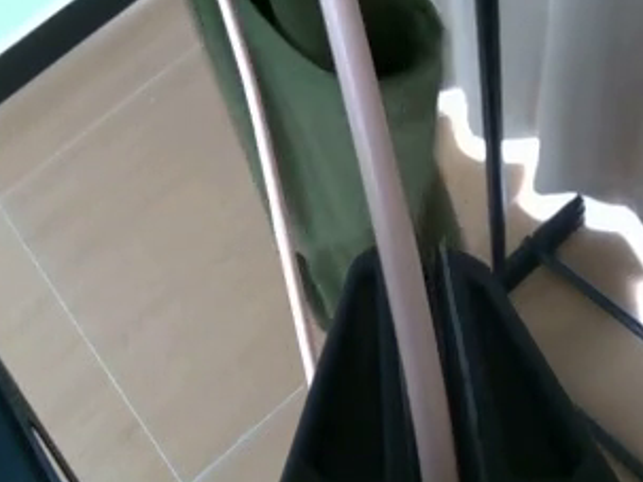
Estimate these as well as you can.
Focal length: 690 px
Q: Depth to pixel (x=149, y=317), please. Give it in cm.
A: 129.4 cm
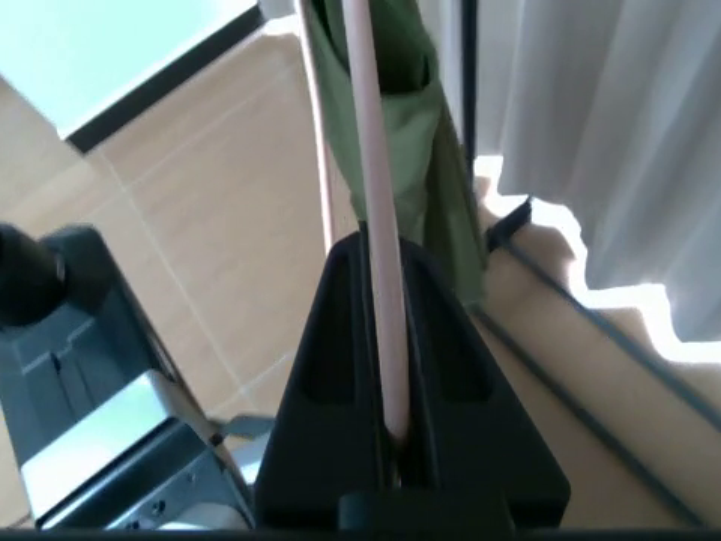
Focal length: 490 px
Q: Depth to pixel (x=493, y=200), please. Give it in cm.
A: 116.7 cm
